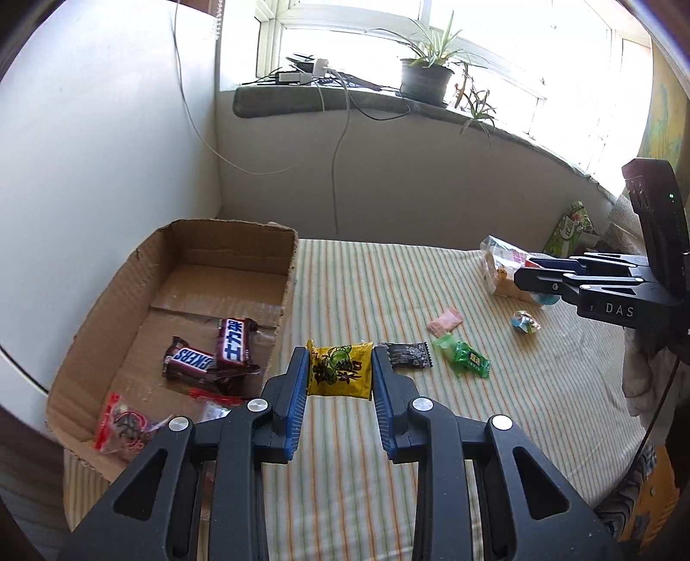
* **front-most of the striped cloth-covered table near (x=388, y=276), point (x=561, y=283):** point (x=561, y=283)
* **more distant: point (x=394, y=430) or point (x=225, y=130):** point (x=225, y=130)
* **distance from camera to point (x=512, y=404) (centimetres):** 20.8
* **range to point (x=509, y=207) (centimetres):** 71.1
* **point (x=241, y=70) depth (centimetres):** 52.8
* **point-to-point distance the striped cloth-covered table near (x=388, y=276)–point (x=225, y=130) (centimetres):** 52.6
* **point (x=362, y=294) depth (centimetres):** 29.5
